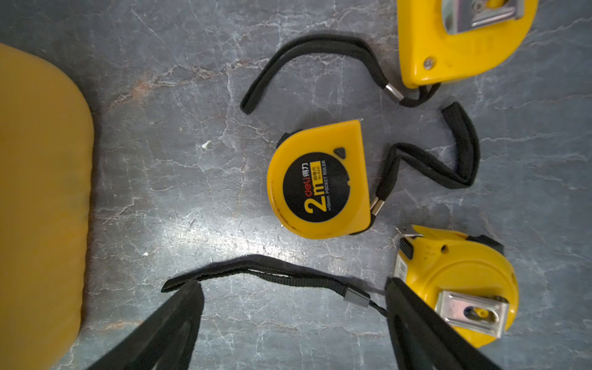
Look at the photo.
State the distance between the gripper fingertips and the black strap at pixel (352, 47).
=> 5.1 inches
